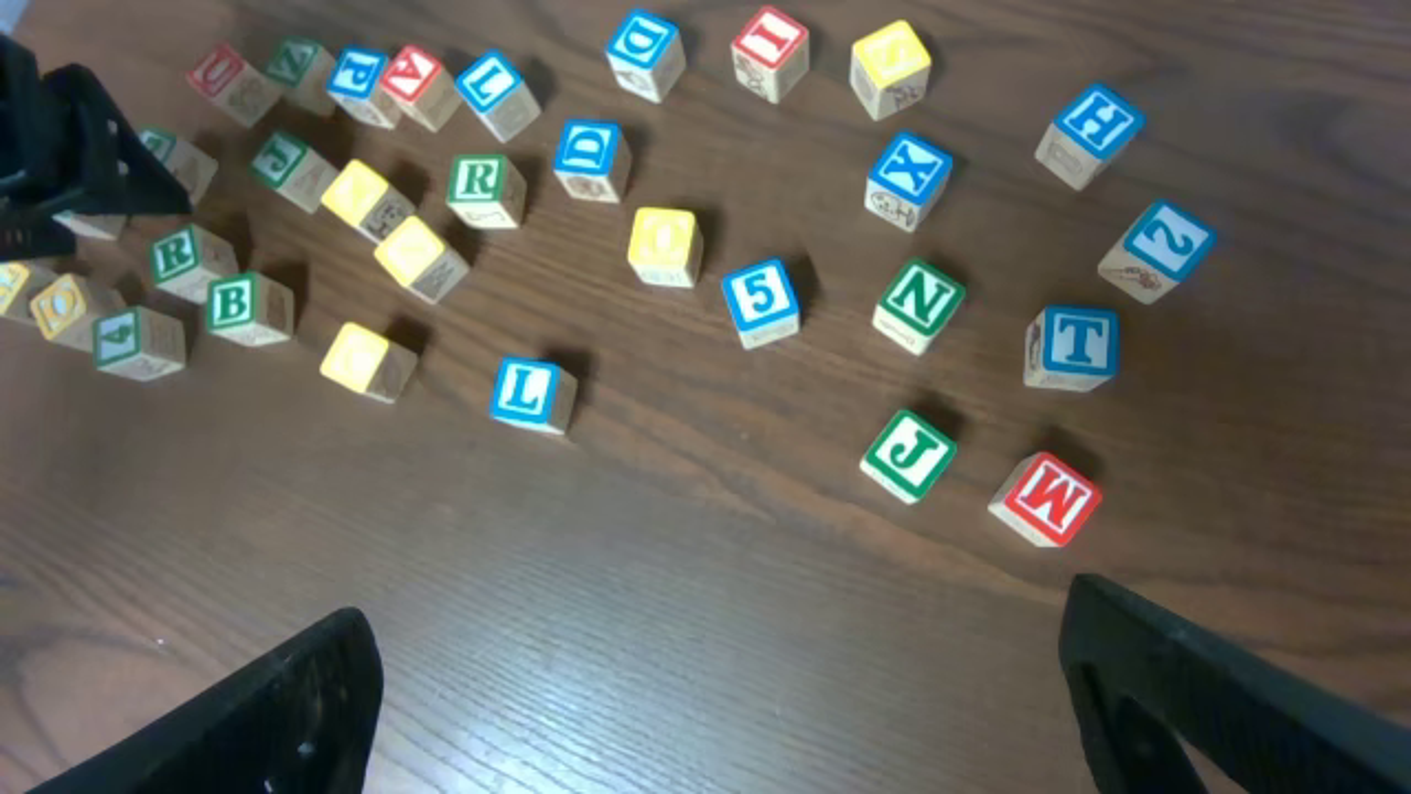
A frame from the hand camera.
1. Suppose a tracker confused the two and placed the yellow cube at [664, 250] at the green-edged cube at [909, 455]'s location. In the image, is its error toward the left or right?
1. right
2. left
1.
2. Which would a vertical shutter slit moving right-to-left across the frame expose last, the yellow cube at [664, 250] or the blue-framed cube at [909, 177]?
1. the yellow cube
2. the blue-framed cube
1.
